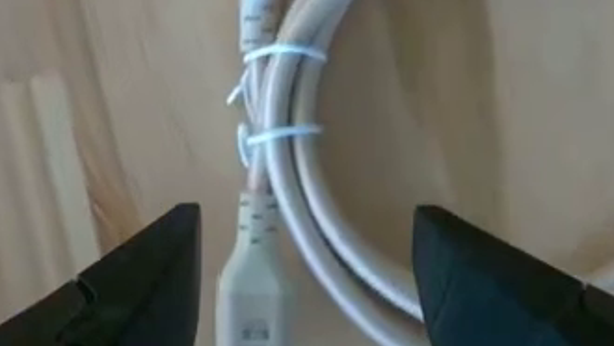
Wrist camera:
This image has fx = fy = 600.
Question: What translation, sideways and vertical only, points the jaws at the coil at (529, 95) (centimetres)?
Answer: right: 6.9, up: 0.8

